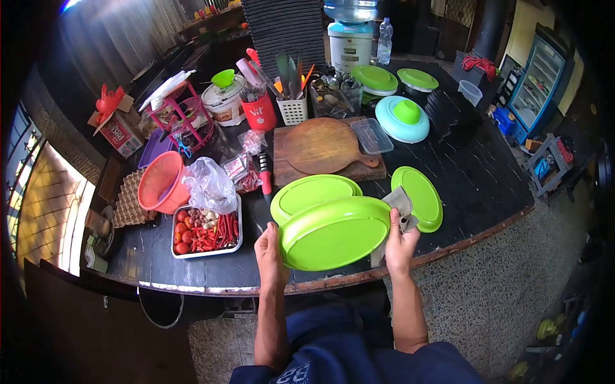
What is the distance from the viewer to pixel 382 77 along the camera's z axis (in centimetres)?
74.7

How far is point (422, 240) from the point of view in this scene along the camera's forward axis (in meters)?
0.521

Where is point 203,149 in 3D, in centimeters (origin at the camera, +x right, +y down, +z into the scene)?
(-48.8, -19.2, 80.3)

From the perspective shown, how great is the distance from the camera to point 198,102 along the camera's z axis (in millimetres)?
717

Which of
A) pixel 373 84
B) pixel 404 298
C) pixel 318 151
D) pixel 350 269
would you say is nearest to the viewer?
pixel 404 298

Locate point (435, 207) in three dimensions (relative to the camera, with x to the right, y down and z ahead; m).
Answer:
(0.402, 0.052, 0.532)

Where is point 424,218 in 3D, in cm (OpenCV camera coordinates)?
(35.3, 8.6, 52.5)

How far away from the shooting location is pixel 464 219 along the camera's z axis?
52.9cm

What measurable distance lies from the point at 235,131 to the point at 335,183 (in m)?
0.596

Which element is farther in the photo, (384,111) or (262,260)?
(384,111)

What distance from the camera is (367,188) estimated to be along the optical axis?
626 millimetres

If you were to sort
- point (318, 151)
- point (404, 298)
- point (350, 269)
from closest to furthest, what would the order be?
1. point (404, 298)
2. point (350, 269)
3. point (318, 151)

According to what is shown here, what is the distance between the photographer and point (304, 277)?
0.512 m

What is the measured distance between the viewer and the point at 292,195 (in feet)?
1.691

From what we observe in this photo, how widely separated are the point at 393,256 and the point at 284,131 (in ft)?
1.918

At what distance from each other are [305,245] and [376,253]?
156mm

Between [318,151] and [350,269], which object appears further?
[318,151]

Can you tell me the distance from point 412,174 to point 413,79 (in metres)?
0.561

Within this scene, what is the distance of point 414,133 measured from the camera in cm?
68.0

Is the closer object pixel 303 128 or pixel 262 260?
pixel 262 260

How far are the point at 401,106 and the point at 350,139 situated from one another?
0.253 metres

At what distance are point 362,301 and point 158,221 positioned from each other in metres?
0.835

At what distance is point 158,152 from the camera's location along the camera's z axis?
33.31 inches
